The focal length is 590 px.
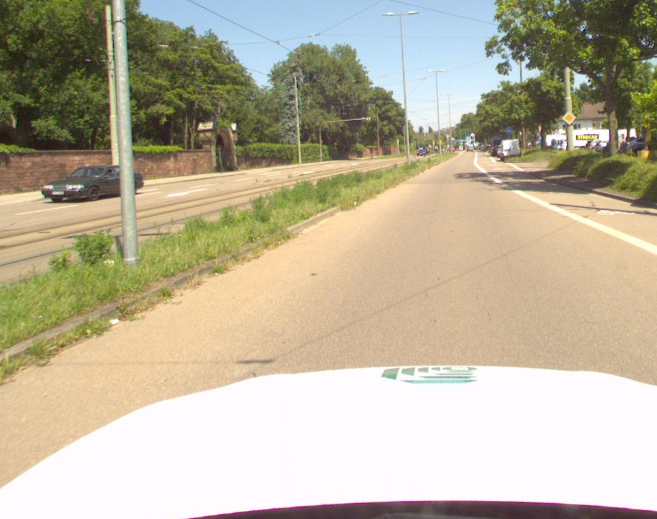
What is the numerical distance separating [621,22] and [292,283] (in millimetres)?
14378

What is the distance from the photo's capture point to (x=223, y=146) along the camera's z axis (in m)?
55.5

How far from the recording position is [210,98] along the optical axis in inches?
1853

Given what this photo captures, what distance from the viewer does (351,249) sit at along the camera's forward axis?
911cm

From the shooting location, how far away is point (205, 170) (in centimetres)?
4851

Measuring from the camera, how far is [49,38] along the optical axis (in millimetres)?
48105

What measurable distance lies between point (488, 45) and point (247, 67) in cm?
3650

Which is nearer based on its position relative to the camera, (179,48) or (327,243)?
(327,243)

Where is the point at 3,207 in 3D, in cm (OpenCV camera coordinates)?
(-1198, -213, 2430)

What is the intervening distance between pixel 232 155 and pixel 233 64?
329 inches

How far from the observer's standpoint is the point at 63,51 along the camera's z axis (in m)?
43.3

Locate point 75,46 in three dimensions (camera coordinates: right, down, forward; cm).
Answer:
(-2039, -1722, 4929)

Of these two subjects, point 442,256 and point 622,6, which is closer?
point 442,256

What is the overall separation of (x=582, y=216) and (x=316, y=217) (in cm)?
551

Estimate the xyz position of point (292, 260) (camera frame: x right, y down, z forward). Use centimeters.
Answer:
(-46, -1, 848)

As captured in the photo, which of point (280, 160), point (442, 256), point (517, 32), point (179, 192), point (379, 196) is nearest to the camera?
point (442, 256)

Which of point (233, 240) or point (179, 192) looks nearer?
point (233, 240)

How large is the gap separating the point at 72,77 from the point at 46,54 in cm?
209

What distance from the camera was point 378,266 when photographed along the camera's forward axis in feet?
25.2

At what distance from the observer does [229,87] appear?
48417 millimetres

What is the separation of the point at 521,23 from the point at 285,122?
5584 cm

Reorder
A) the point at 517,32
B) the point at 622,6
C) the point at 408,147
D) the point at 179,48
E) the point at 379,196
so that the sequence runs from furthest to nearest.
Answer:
the point at 179,48 → the point at 408,147 → the point at 517,32 → the point at 379,196 → the point at 622,6

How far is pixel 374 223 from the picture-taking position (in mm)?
11891
